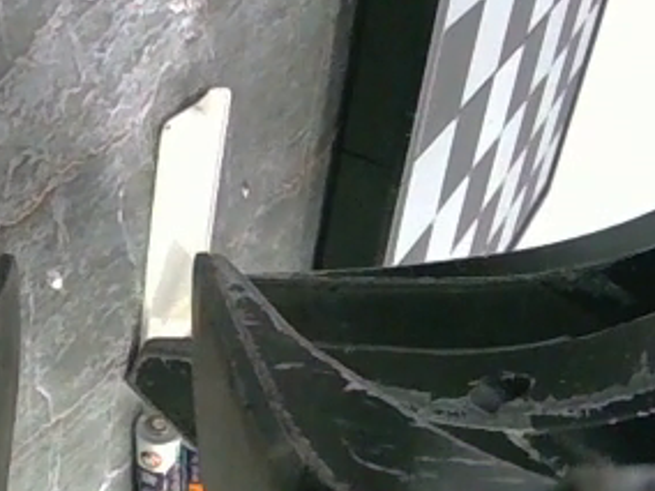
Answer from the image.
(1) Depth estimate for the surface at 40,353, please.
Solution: Maybe 16.7 cm.
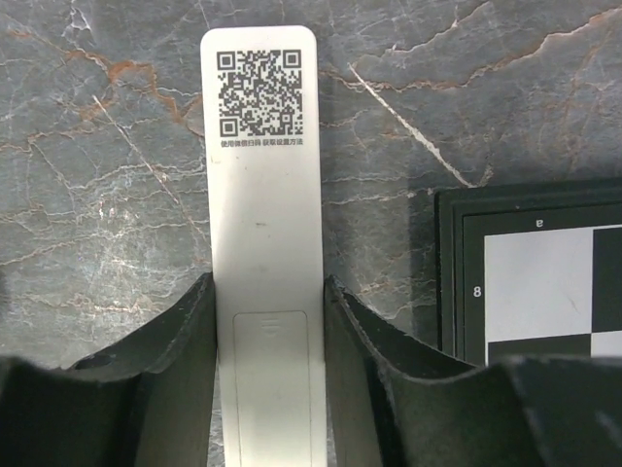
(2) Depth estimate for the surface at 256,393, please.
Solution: Maybe 13.6 cm.
